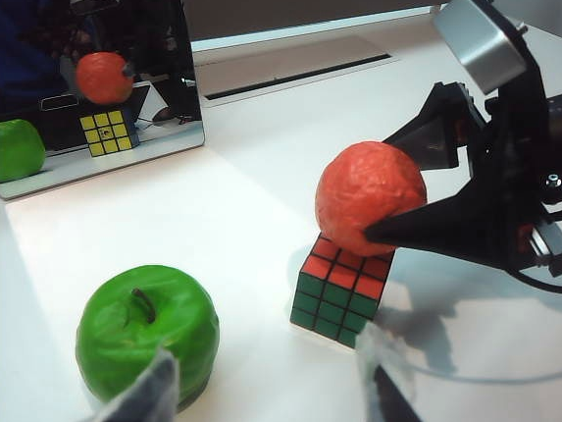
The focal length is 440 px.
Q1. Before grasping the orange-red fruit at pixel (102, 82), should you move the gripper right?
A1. No.

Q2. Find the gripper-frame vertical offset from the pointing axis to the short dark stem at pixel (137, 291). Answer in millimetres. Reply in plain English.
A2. The up/down offset of the short dark stem at pixel (137, 291) from the tool axis, in the tool frame, is 83 mm down.

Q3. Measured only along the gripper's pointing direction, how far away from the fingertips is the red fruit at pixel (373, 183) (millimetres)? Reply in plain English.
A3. The forward offset of the red fruit at pixel (373, 183) from the gripper's fingertips along the tool axis is 169 mm.

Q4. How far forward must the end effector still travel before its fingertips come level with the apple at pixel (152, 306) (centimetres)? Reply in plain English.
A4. The forward distance from the fingertips along the gripper's pointing direction to the apple at pixel (152, 306) is 12.5 cm.

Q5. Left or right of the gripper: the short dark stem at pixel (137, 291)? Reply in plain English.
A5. In this image, the short dark stem at pixel (137, 291) sits on the gripper's left.

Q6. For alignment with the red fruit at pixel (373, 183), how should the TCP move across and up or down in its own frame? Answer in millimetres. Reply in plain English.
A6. The sideways and vertical offset from the gripper's axis to the red fruit at pixel (373, 183) is 43 mm right and 39 mm down.

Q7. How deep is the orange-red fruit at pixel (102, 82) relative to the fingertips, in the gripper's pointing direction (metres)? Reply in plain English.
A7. The fingertips would come level with the orange-red fruit at pixel (102, 82) after a forward move of 0.339 m.

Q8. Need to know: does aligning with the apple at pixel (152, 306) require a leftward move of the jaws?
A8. Yes.

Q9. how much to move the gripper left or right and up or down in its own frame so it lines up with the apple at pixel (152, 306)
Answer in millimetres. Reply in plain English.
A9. The alignment correction needed for the apple at pixel (152, 306) in the tool frame is 82 mm left and 95 mm down.

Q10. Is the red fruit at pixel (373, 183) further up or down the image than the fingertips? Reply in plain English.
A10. The red fruit at pixel (373, 183) is further up in the image.

